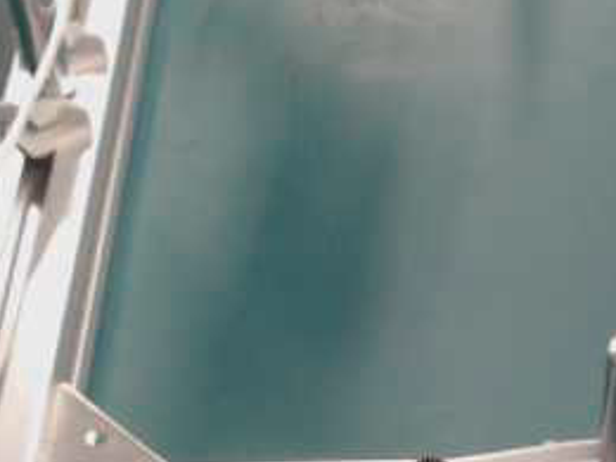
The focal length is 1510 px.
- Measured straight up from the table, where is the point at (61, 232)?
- 2.4 cm
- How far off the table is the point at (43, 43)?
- 4.8 cm
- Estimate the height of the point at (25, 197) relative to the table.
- 2.3 cm
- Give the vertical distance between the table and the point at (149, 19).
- 0.0 cm
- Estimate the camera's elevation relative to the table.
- 30.7 cm
